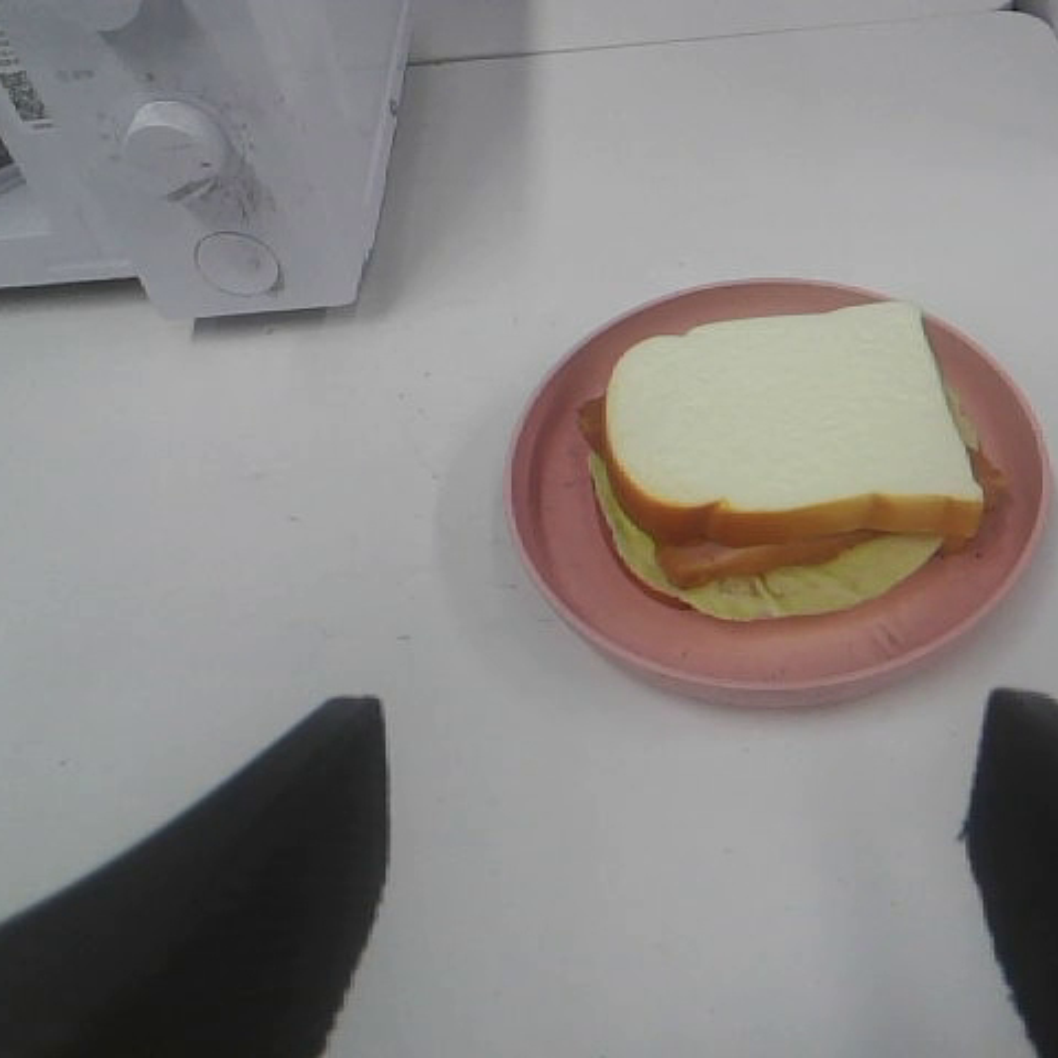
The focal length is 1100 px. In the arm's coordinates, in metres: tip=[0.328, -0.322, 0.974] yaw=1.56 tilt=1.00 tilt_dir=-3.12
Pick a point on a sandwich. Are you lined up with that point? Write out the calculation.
Sandwich: pixel (787, 452)
Spot straight below the gripper: below the image
Error right in the image ≈ 0.034 m
Error up in the image ≈ 0.200 m
Image right, in the arm's axes = (cos(yaw), sin(yaw)) = (cos(1.56), sin(1.56)) = (0.011, 1.000)
Image up, in the arm's axes = (-sin(yaw), cos(yaw)) = (-1.000, 0.011)
Move = error right × image right + error up × image up = 0.034 × (0.011, 1.000) + 0.200 × (-1.000, 0.011) = (-0.200, 0.036) m
New position = tip + move = (0.328, -0.322) + (-0.200, 0.036) = (0.128, -0.286) m
Distance to move = √((-0.200)² + 0.036²) = 0.203 m
Lined up (within 0.02 m)? 0.203 ≥ 0.02, so no
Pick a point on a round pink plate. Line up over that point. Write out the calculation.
Round pink plate: pixel (552, 519)
Spot straight below the gripper: below the image
Error right in the image ≈ -0.057 m
Error up in the image ≈ 0.203 m
Image right, in the arm's axes = (cos(yaw), sin(yaw)) = (cos(1.56), sin(1.56)) = (0.011, 1.000)
Image up, in the arm's axes = (-sin(yaw), cos(yaw)) = (-1.000, 0.011)
Move = error right × image right + error up × image up = -0.057 × (0.011, 1.000) + 0.203 × (-1.000, 0.011) = (-0.204, -0.055) m
New position = tip + move = (0.328, -0.322) + (-0.204, -0.055) = (0.124, -0.377) m
Distance to move = √((-0.204)² + (-0.055)²) = 0.211 m
Lined up before the move (within 0.02 m)? 0.211 ≥ 0.02, so no
